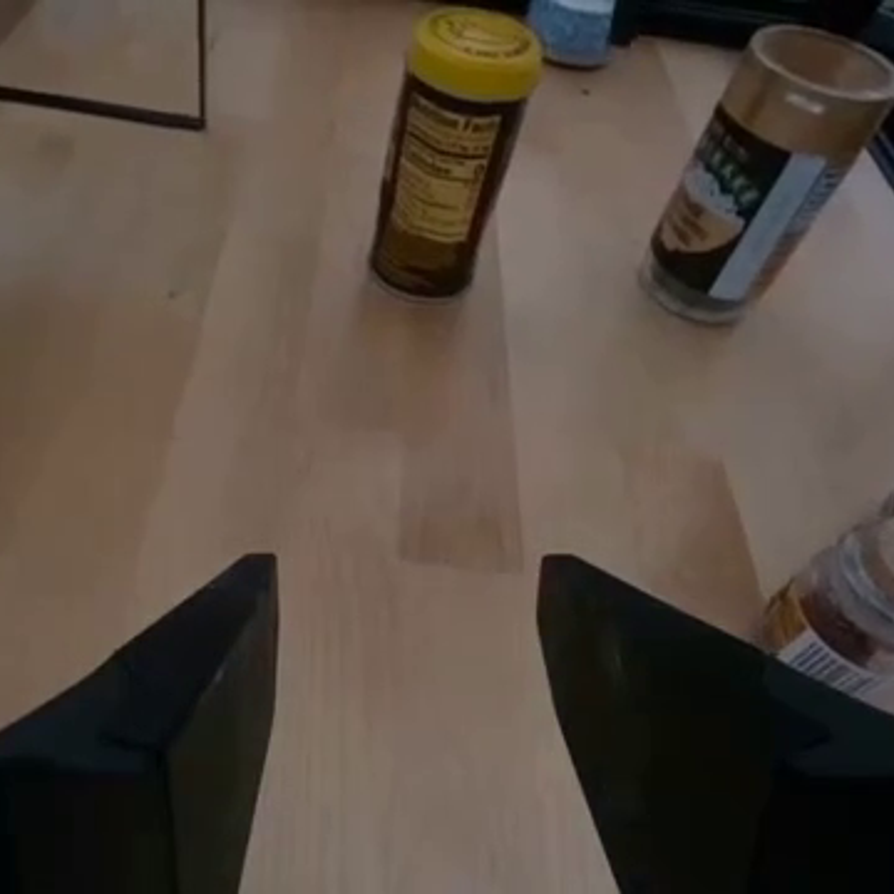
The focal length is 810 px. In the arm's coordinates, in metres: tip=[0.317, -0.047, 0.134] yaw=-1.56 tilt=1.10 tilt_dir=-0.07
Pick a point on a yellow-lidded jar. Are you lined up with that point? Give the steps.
Yellow-lidded jar: pixel (445, 152)
Spot straight below the gripper: (303, 885)
Offset right in the image ≈ 0.038 m
Offset up in the image ≈ 0.231 m
Image right, in the arm's axes = (cos(yaw), sin(yaw)) = (cos(-1.56), sin(-1.56)) = (0.011, -1.000)
Image up, in the arm's axes = (-sin(yaw), cos(yaw)) = (1.000, 0.011)
Move = offset right × image right + offset up × image up = 0.038 × (0.011, -1.000) + 0.231 × (1.000, 0.011) = (0.231, -0.035) m
New position = tip + move = (0.317, -0.047) + (0.231, -0.035) = (0.548, -0.082) m
Distance to move = √(0.231² + (-0.035)²) = 0.234 m
Lined up (within 0.02 m)? 0.234 ≥ 0.02, so no
